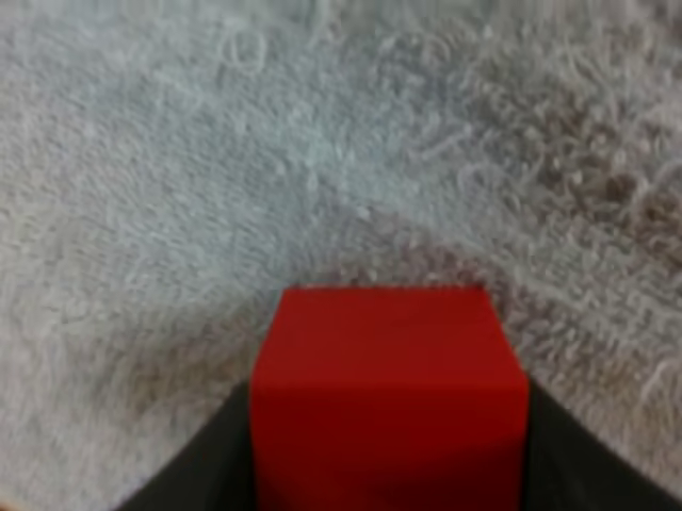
The direct distance between the spot at pixel [177, 141] and the red cube near [390, 394] works out to 58 mm.
Seen from the camera, the spot at pixel [124, 136] lies at a depth of 116 mm.
The Euclidean distance from the spot at pixel [124, 136] to the spot at pixel [137, 59] measures 14 mm.
The spot at pixel [177, 141] is at a depth of 115 mm.
